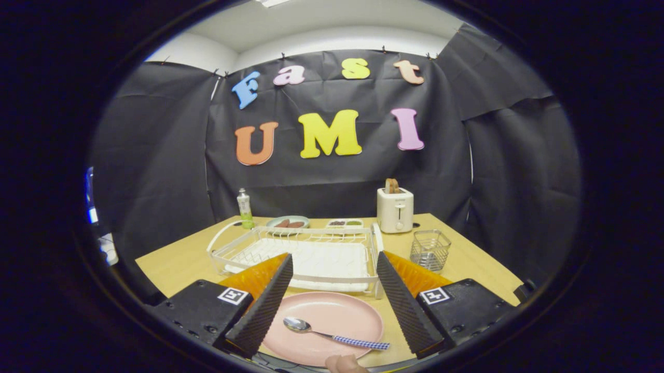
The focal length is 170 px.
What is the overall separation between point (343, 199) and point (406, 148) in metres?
0.493

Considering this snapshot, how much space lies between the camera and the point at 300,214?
94.9cm

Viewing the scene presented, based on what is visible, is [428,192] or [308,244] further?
[428,192]

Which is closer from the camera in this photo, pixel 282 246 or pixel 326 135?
pixel 282 246

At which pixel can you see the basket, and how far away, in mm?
(429, 250), 276 mm

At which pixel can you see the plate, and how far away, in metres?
[332, 311], 0.208 metres

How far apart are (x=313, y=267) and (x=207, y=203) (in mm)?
1029

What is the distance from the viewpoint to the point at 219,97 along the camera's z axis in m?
0.881

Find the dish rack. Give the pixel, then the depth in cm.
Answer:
(298,254), 43.3 cm

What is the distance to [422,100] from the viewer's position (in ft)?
2.631

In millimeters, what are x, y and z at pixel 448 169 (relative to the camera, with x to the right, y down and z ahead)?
(678, -146, 843)

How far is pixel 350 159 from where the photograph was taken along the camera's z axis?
90.2 cm

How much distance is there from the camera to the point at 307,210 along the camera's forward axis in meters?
0.944

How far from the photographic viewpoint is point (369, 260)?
393 mm

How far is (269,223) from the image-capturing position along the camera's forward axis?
730 millimetres

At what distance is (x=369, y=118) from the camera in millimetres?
873

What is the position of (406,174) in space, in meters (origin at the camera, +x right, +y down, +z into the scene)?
(0.393, -0.106, 0.885)

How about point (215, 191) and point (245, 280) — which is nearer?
point (245, 280)

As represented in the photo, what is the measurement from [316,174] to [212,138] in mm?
845

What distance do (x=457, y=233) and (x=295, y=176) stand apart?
33.51 inches

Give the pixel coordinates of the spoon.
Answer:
(332, 334)
